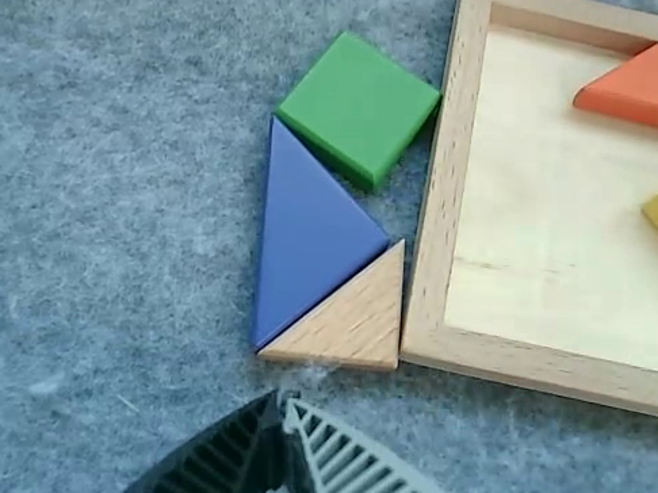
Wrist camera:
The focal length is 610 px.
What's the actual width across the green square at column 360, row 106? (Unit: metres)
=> The green square at column 360, row 106 has a width of 0.03 m.
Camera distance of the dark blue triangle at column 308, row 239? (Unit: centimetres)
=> The camera sees the dark blue triangle at column 308, row 239 at a depth of 15 cm.
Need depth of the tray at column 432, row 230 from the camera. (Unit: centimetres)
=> The tray at column 432, row 230 is at a depth of 16 cm.
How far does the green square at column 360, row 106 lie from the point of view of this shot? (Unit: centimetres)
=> The green square at column 360, row 106 is at a depth of 16 cm.
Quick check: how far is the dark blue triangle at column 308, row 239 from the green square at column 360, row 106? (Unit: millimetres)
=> The distance from the dark blue triangle at column 308, row 239 to the green square at column 360, row 106 is 39 mm.
